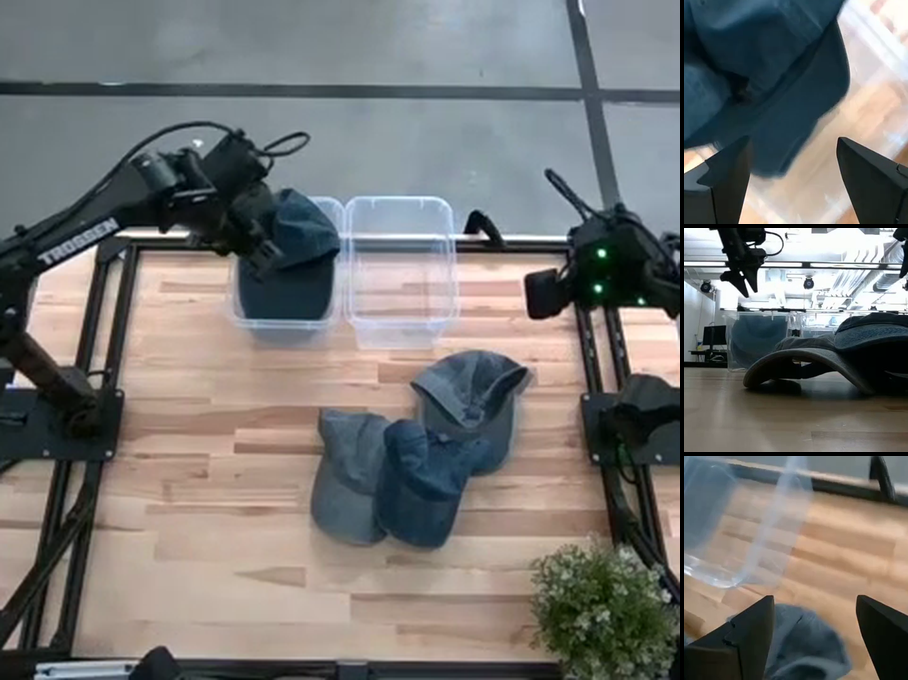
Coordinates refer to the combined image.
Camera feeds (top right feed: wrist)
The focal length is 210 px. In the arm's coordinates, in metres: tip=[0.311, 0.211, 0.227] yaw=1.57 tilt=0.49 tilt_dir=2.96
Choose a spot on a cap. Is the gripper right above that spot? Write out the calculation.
Cap: pixel (740, 71)
Spot straight below the gripper: (778, 143)
Error right in the picture ≈ -0.040 m
Error up in the picture ≈ 0.067 m
Picture right, in the arm's axes = (cos(yaw), sin(yaw)) = (cos(1.57), sin(1.57)) = (0.001, 1.000)
Picture up, in the arm's axes = (-sin(yaw), cos(yaw)) = (-1.000, 0.001)
Move = error right · picture right + error up · picture up = -0.040 · (0.001, 1.000) + 0.067 · (-1.000, 0.001) = (-0.067, -0.040) m
Target = tip + move = (0.311, 0.211) + (-0.067, -0.040) = (0.244, 0.171) m
Length of the move = √((-0.067)² + (-0.040)²) = 0.078 m
Lined up (within 0.02 m)? 0.078 ≥ 0.02, so no
